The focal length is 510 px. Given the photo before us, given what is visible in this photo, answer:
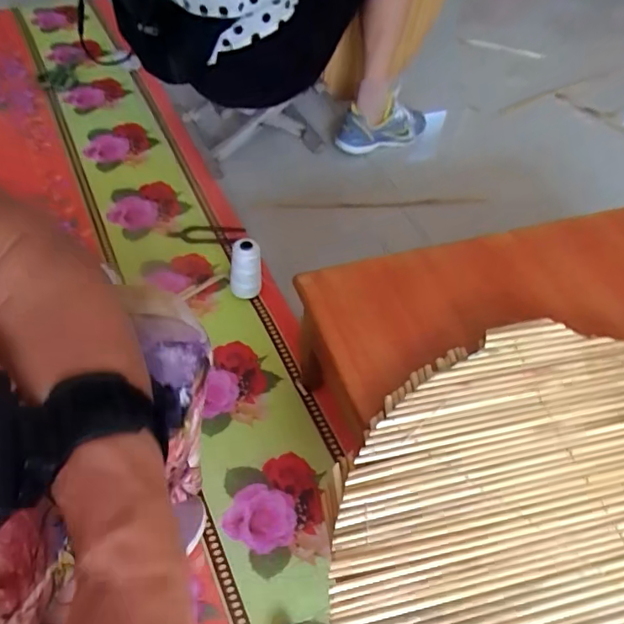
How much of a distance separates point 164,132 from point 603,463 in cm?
98.4

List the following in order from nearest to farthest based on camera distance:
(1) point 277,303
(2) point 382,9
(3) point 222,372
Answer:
(3) point 222,372
(1) point 277,303
(2) point 382,9

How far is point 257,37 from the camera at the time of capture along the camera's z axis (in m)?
0.850

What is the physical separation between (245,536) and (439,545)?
30.7 centimetres

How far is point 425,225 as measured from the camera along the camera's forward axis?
1143 mm

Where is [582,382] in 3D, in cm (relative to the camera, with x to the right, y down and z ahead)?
(29.3, 8.1, 56.8)

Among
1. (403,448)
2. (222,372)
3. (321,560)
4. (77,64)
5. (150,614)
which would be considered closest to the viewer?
(150,614)

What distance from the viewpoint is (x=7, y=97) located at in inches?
43.24

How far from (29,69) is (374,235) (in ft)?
2.785

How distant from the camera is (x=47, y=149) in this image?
109.9 centimetres

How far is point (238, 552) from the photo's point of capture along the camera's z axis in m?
0.642

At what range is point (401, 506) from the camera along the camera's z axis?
1.557ft

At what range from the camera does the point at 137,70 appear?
117.3 cm

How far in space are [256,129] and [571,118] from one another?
2.562 ft

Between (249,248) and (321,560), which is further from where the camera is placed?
(249,248)

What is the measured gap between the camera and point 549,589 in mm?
432

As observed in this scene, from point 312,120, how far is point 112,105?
0.434 m

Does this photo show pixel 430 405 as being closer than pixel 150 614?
No

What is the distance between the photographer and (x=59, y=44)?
121.8 centimetres

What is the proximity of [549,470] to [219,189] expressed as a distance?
81.8 centimetres

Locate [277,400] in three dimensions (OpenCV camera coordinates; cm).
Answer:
(-5.8, 14.7, 80.2)

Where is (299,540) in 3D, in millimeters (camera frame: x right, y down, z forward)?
(-18, 317, 665)

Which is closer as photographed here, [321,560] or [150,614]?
[150,614]
